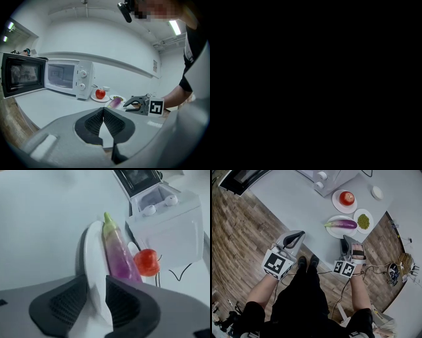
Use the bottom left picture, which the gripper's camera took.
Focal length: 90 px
So how far is the surface at [70, 225] from the eggplant at pixel [117, 255] (m)? Answer in a sentence.

A string stretched from the surface at [70, 225] to the eggplant at pixel [117, 255] would measure 0.086 m.

Camera-to-surface at [70, 225] range (m)? Answer in a sentence.

The image puts the surface at [70, 225] at a depth of 0.127 m.

Work out how far the surface at [32, 237] is from the surface at [143, 233]. [m] Answer in a sentence.

The straight-line distance between the surface at [32, 237] and the surface at [143, 233] is 0.307 m.

How far back from the lens is the eggplant at pixel [117, 255] (m)? Answer in a sentence.

In camera coordinates, the eggplant at pixel [117, 255] has a depth of 0.147 m.

The surface at [99, 179] nearer to the lens than the surface at [137, 175]? Reply YES or NO.

YES

How much extra distance from the camera does the surface at [143, 233] have compared with the surface at [32, 237] (m)? Answer in a sentence.

The range offset of the surface at [143, 233] beyond the surface at [32, 237] is 0.218 m.

